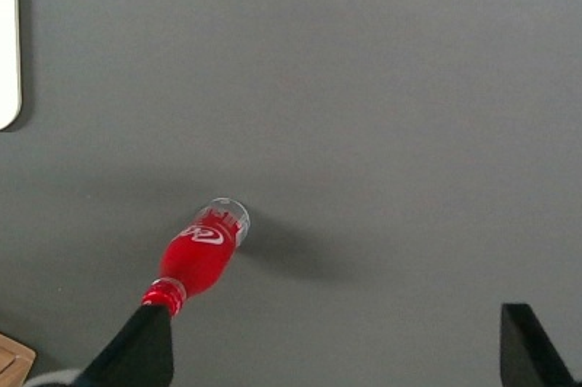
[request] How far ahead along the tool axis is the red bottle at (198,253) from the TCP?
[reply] approximately 0.31 m
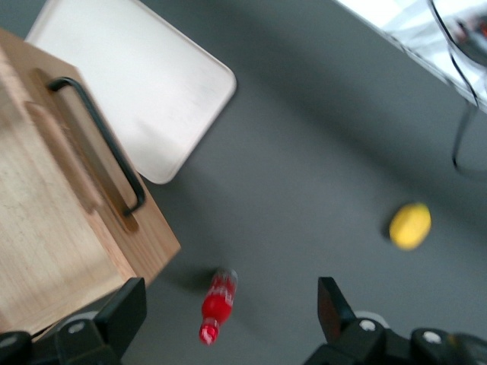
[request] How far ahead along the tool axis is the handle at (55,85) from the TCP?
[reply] approximately 0.17 m
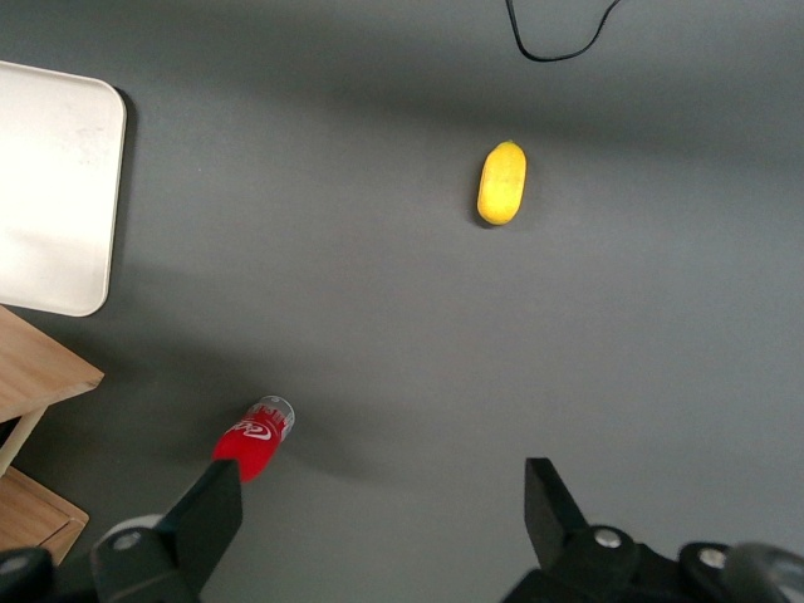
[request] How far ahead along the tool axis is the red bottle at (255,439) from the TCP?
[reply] approximately 0.31 m
